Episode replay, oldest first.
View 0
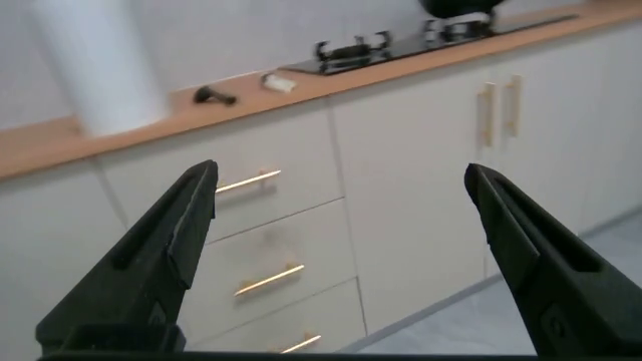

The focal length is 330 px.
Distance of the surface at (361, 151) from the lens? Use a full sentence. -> The z-distance from the camera to the surface at (361, 151) is 26.4 in.
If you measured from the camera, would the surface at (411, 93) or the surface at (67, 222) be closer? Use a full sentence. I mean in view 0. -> The surface at (411, 93) and the surface at (67, 222) differ in depth, and the closer of them is the surface at (67, 222).
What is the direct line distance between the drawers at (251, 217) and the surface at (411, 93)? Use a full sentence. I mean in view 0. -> Measured point to point, the drawers at (251, 217) and the surface at (411, 93) are 15.8 in apart.
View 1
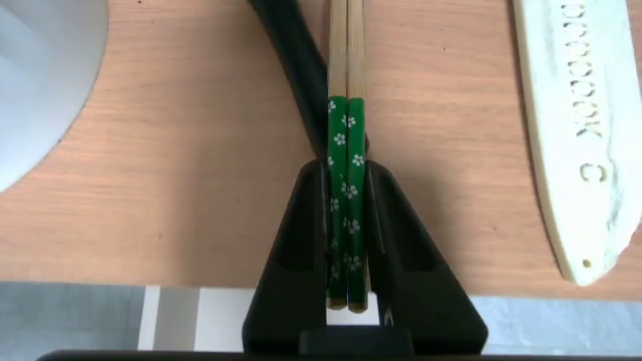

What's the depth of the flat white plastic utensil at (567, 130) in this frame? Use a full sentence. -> The camera depth at the flat white plastic utensil at (567, 130) is 5.7 in.
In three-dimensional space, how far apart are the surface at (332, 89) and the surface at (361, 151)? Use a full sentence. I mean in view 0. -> Measured point to point, the surface at (332, 89) and the surface at (361, 151) are 5.9 in apart.
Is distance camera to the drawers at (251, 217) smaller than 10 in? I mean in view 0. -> nope
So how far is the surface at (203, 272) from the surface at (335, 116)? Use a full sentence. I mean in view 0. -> The Euclidean distance from the surface at (203, 272) to the surface at (335, 116) measures 15.5 in.
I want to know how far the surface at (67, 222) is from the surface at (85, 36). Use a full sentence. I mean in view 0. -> The segment joining the surface at (67, 222) and the surface at (85, 36) has a length of 11.2 in.
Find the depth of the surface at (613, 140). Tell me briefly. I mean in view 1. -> The depth of the surface at (613, 140) is 5.5 in.
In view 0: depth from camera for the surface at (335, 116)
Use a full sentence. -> The surface at (335, 116) appears at a camera distance of 24.4 in.
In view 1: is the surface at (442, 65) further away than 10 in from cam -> nope
